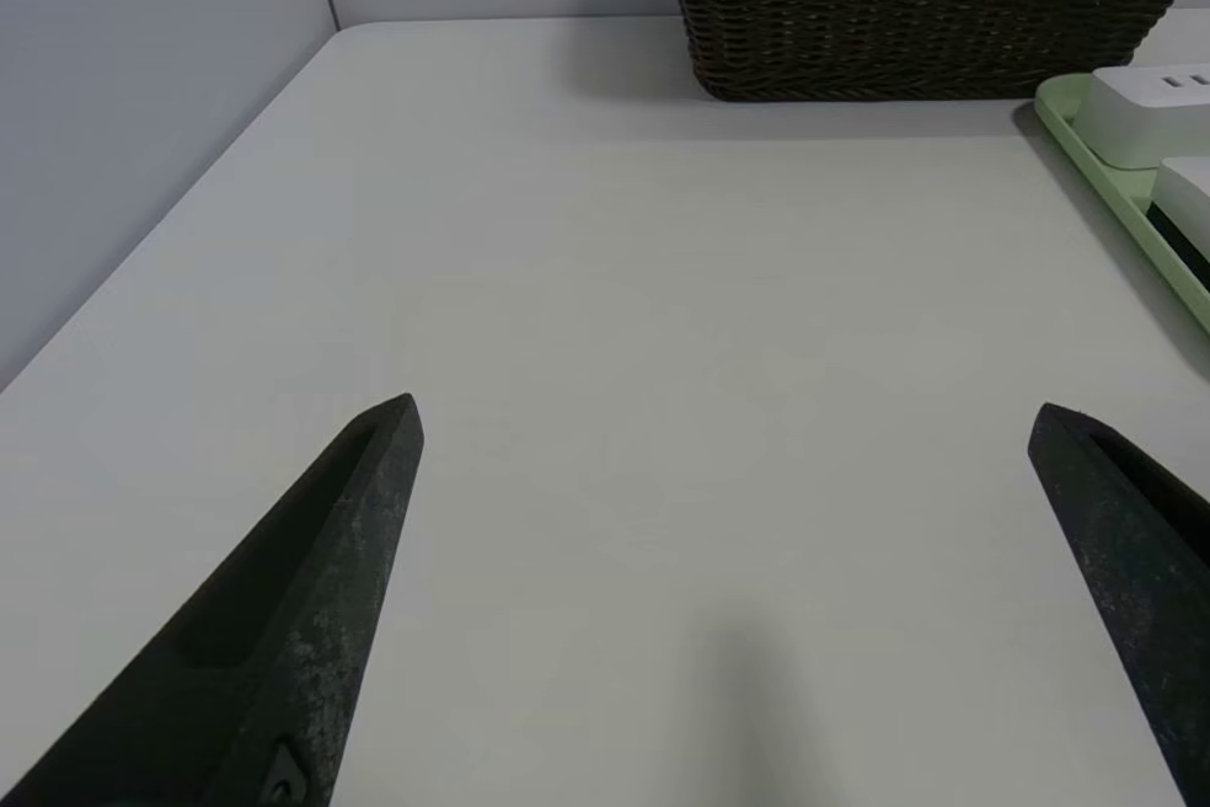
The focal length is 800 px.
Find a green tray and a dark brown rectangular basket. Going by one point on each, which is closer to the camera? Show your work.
Green tray: pixel (1124, 186), depth ≈ 35.1 cm
Dark brown rectangular basket: pixel (780, 51), depth ≈ 41.0 cm
Depths: 35.1 < 41.0
Answer: green tray
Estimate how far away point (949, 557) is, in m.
0.21
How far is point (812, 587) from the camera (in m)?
0.21
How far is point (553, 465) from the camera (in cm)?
24.0
